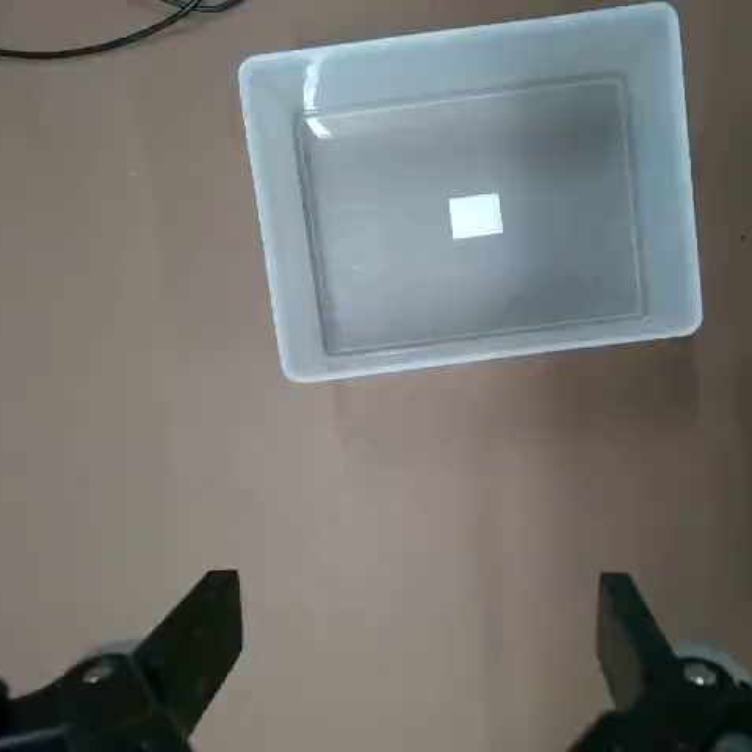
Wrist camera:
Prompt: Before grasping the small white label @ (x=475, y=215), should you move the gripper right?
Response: yep

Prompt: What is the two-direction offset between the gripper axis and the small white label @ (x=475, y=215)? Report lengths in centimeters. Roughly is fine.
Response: 2 centimeters to the right / 15 centimeters up

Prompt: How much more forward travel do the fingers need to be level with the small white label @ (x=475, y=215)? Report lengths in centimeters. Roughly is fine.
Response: approx. 42 centimeters

